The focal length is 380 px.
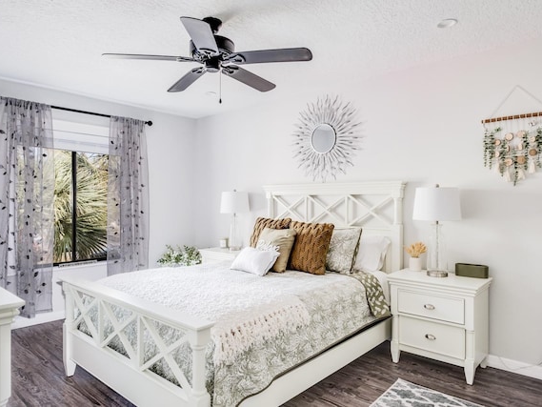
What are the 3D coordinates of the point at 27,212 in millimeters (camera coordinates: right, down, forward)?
(-2559, 90, 4007)

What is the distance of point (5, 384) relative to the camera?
133 centimetres

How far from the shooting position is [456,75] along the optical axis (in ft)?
10.7

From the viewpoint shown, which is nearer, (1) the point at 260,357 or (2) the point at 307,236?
(1) the point at 260,357

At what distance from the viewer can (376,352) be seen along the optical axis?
133 inches

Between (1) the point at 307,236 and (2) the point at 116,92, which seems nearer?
(1) the point at 307,236

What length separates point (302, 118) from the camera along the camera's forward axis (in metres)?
4.36

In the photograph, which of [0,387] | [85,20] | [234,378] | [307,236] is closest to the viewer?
[0,387]

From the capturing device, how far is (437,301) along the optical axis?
289 cm

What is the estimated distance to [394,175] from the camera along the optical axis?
12.0 ft

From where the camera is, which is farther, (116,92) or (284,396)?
(116,92)

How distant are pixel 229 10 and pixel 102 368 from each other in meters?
2.54

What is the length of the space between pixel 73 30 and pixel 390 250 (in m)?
3.21

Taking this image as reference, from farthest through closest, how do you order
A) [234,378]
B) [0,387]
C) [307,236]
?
[307,236] → [234,378] → [0,387]

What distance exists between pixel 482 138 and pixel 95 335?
336cm

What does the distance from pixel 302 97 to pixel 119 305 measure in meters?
3.01

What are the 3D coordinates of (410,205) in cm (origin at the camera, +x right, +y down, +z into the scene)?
(131, 2, 354)

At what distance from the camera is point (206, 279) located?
120 inches

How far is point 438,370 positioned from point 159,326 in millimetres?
2226

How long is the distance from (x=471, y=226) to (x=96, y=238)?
4345 millimetres

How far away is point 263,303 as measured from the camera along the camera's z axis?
7.85 ft

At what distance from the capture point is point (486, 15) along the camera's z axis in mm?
2531

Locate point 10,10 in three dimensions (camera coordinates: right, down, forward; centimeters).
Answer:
(-173, -128, 253)
